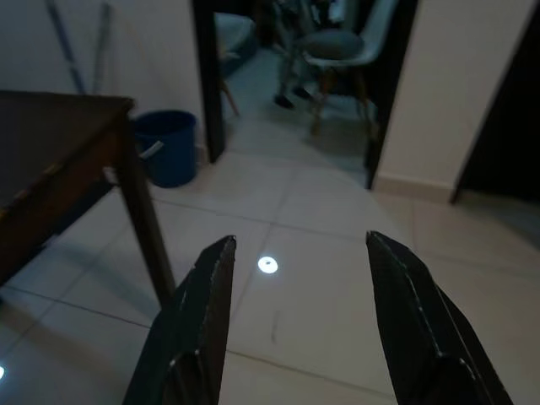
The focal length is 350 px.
In camera coordinates, the surface at [429, 315] has a depth of 2.9 inches.
In this image, the surface at [33, 372] is behind the surface at [428, 296] by roughly 31.3 inches.
The depth of the surface at [437, 288] is 3.2 inches.
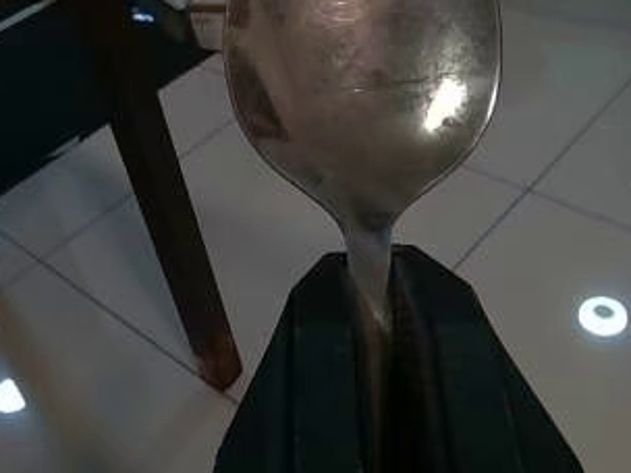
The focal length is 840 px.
In camera coordinates, the surface at [179, 187] has a depth of 33.2 inches.
In this image, the surface at [88, 469] is behind the surface at [335, 347] by roughly 36.5 inches.
The depth of the surface at [480, 48] is 4.5 inches.
